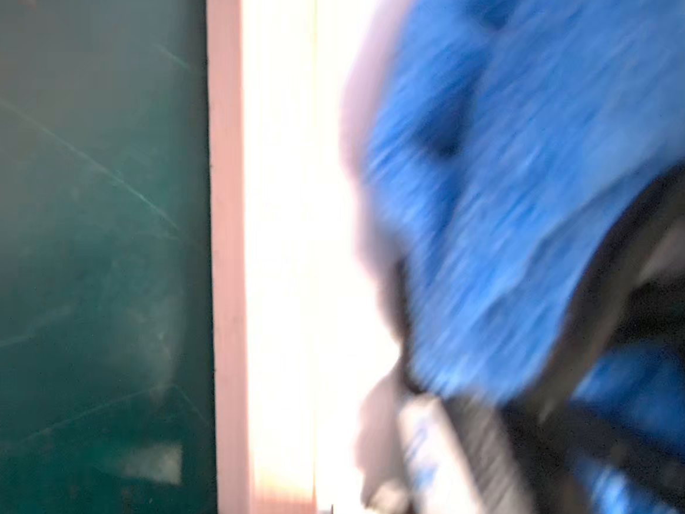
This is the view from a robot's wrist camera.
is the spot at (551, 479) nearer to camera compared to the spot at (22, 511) No
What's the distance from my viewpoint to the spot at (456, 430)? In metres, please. About 0.095 meters
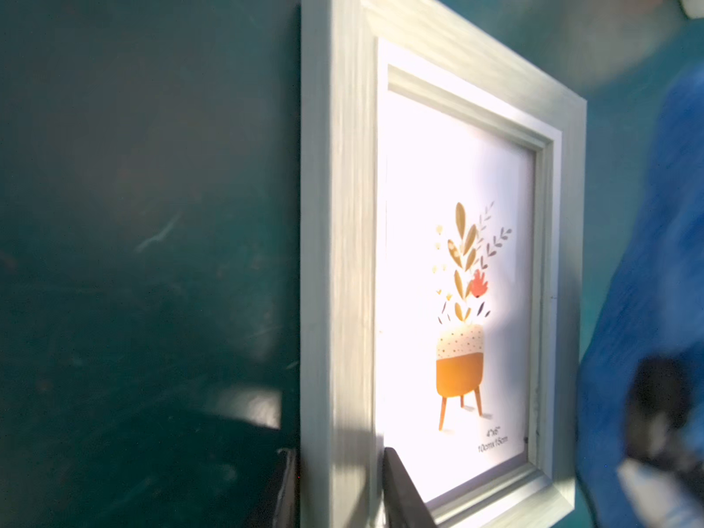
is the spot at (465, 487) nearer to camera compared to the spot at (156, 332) No
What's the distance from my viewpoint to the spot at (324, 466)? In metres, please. About 0.079 meters
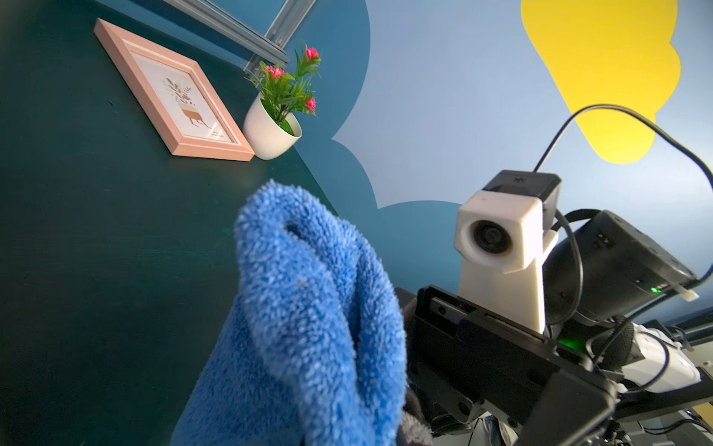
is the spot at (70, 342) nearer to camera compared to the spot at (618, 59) Yes
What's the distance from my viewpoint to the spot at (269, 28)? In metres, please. About 0.546 meters
